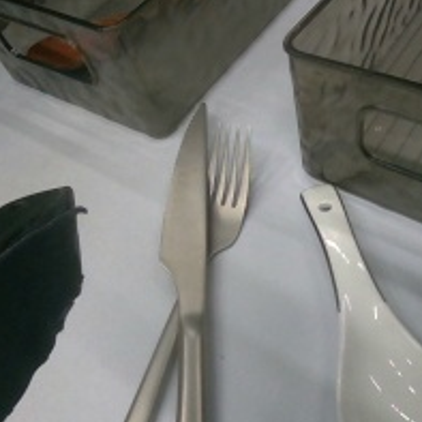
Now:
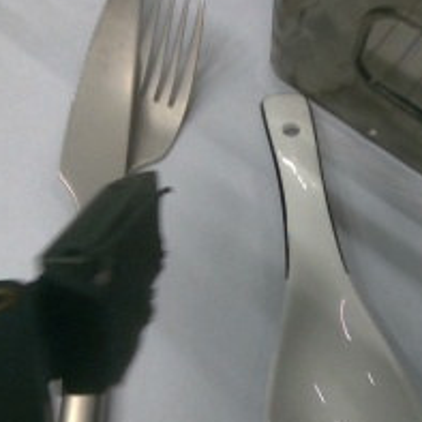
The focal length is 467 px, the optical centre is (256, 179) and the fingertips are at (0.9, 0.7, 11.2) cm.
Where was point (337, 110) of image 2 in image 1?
[357, 190]
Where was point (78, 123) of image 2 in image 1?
[168, 227]
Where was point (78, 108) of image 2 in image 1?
[167, 217]
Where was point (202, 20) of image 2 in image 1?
[249, 144]
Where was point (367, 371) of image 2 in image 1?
[414, 369]
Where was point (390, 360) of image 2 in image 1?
out of view
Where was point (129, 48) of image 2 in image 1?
[200, 171]
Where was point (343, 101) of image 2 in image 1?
[360, 182]
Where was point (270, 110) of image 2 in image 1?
[308, 197]
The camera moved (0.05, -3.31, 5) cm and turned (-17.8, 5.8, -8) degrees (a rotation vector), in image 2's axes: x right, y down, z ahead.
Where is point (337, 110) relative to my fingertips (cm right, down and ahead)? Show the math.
In image 1: (357, 190)
Lens distortion: small
With the camera's turn undone = (357, 190) rotated by (17.8, -5.8, 8) degrees = (319, 54)
Parallax in y = 54 - 110 = -56 px
Pixels from centre = 54 - 179 = -125 px
Depth = (focal length * move down - pixels from centre * move ahead) / parallax = (467 * (-3.31) - (-125) * 5) / (-56) = (-1545.77 - (-625)) / (-56) = -920.77 / (-56) = 16.4 cm
Right of the camera = (x - centre x) * depth / focal length = (337 - 256) * 16.4 / 467 = 2.8 cm
Down from the camera = (y - centre y) * depth / focal length = (110 - 179) * 16.4 / 467 = -2.4 cm
Offset = (right, down, depth) - fingertips = (2.8, -2.4, 16.4) - (0.9, 0.7, 11.2) = (1.9, -3.1, 5.2) cm
Would the fingertips close on that exact spot? no
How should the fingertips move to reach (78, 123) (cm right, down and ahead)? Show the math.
In image 1: (168, 227)
Lens distortion: small
With the camera's turn undone = (168, 227) rotated by (17.8, -5.8, 8) degrees = (120, 63)
Parallax in y = 63 - 123 = -60 px
Pixels from centre = 63 - 179 = -116 px
Depth = (focal length * move down - pixels from centre * move ahead) / parallax = (467 * (-3.31) - (-116) * 5) / (-60) = (-1545.77 - (-580)) / (-60) = -965.77 / (-60) = 16.1 cm
Right of the camera = (x - centre x) * depth / focal length = (78 - 256) * 16.1 / 467 = -6.1 cm
Down from the camera = (y - centre y) * depth / focal length = (123 - 179) * 16.1 / 467 = -1.9 cm
Offset = (right, down, depth) - fingertips = (-6.1, -1.9, 16.1) - (0.9, 0.7, 11.2) = (-7.0, -2.6, 4.9) cm
Would the fingertips close on that exact spot? no
